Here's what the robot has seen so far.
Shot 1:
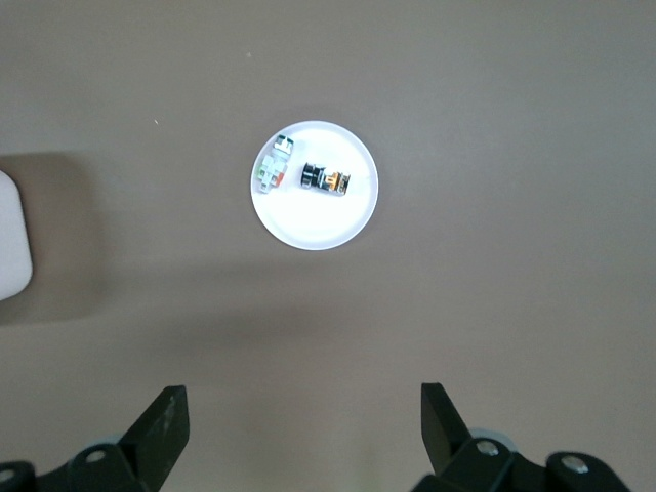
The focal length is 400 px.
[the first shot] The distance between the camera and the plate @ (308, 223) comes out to 23.4 inches.
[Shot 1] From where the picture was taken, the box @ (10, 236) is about 21.9 inches away.
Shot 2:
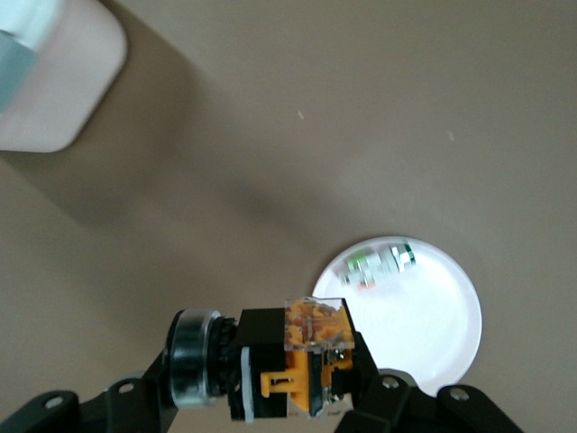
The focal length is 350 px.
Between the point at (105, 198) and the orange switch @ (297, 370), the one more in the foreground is the orange switch @ (297, 370).
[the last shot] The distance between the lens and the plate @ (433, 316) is 15.4 inches.
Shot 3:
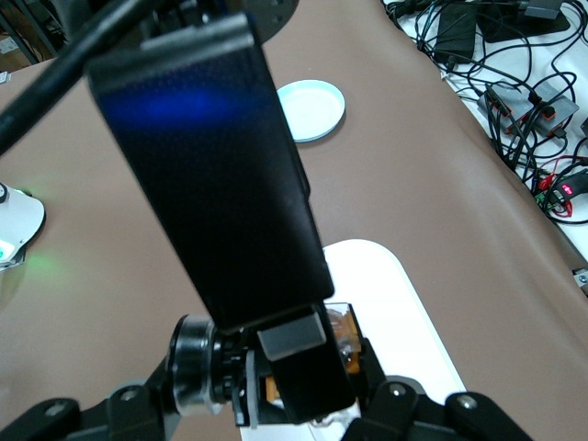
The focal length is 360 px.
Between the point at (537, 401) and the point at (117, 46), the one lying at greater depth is the point at (537, 401).
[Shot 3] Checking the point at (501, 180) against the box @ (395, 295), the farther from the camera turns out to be the point at (501, 180).
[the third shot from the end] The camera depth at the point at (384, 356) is 24.4 inches.
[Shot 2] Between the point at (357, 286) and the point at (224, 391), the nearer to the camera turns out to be the point at (224, 391).
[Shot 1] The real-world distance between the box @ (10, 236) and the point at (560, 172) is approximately 31.4 inches.
